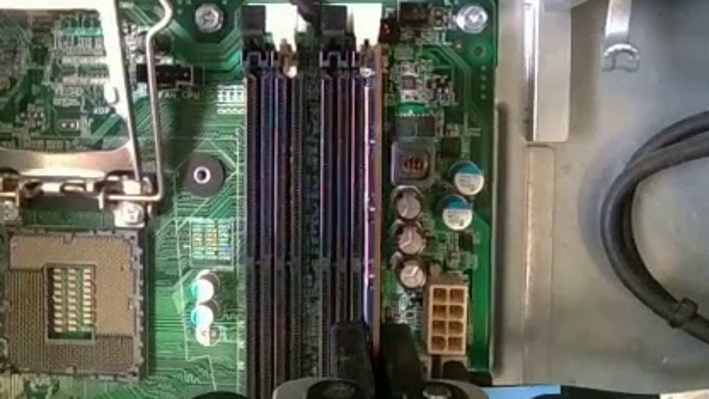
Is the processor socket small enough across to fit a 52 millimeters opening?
Yes.
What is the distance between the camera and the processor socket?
191 millimeters.
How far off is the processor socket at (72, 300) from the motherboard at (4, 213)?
31 millimeters.
